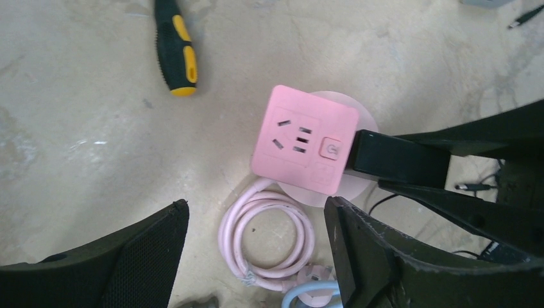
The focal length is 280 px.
The distance separating the screwdriver at (176, 57) from the fingertips is 13.8 cm.
